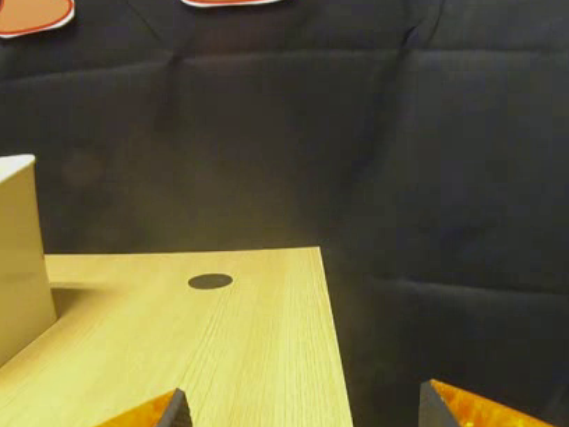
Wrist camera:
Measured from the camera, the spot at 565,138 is 53.6 cm away.
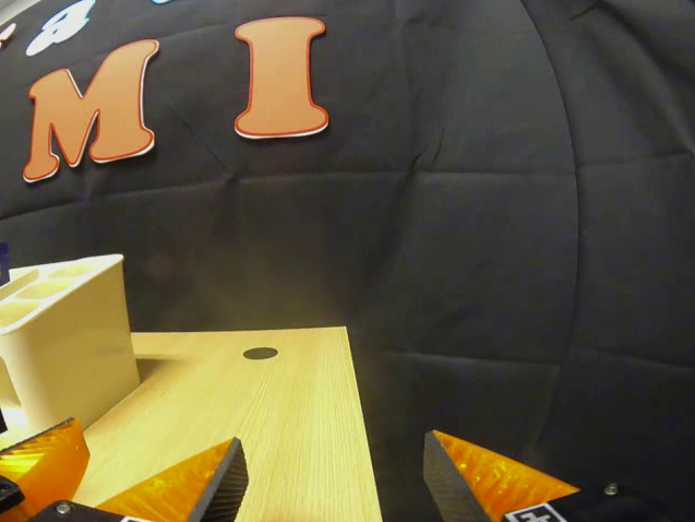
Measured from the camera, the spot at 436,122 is 59.3 cm away.
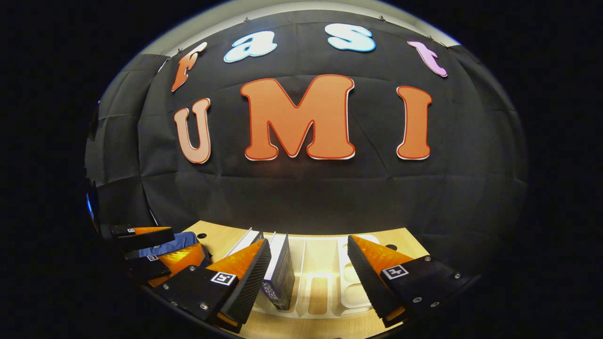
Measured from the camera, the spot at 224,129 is 47.9 cm away.
